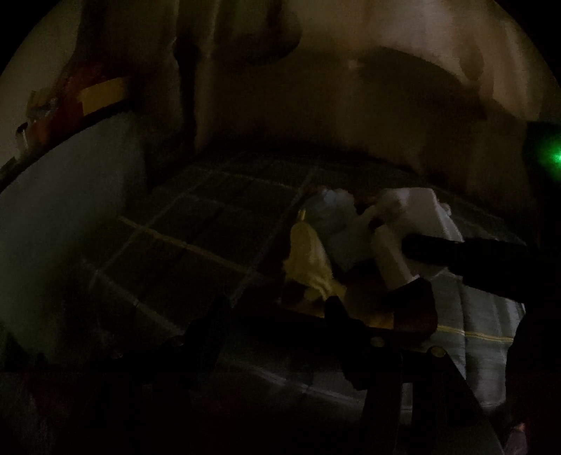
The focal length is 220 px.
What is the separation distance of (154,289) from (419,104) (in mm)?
697

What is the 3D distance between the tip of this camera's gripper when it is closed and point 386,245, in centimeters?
11.8

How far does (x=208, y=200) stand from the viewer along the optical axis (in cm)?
38.7

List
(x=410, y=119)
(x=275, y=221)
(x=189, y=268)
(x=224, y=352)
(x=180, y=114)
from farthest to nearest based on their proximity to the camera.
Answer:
(x=180, y=114) > (x=410, y=119) > (x=275, y=221) > (x=189, y=268) > (x=224, y=352)

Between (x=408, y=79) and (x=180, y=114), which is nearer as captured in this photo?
(x=408, y=79)

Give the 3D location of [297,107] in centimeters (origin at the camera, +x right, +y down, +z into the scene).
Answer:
(4.9, -35.1, 50.0)

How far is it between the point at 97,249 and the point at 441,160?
848 millimetres

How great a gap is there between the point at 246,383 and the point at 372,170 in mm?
552

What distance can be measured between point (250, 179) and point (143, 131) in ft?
1.94

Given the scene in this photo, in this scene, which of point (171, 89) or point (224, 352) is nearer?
point (224, 352)

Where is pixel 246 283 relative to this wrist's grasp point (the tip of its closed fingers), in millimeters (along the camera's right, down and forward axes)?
(-41, 20, 133)

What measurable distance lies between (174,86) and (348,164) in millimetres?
565

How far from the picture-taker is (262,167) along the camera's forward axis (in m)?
0.49

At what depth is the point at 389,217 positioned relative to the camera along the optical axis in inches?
7.34

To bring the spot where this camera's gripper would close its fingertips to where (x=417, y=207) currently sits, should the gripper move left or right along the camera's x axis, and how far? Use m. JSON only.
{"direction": "right", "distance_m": 0.127}

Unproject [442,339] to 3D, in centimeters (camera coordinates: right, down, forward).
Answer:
(21.3, 13.1, 20.1)

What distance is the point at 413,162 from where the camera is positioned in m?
0.51

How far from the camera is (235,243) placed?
1.021 feet

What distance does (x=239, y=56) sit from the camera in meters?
0.43

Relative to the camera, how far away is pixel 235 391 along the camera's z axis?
16.9 cm

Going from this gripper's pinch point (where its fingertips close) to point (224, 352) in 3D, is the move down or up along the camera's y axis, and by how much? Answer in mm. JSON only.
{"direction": "down", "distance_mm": 82}

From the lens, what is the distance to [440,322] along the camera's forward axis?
219 mm

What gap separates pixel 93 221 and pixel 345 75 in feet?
2.95

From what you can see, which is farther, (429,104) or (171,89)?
(171,89)

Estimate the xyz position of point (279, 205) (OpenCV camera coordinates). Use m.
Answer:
(0.000, -0.059, 0.383)

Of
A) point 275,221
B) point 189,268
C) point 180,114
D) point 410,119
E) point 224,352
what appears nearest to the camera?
point 224,352

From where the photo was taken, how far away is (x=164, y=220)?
0.34m
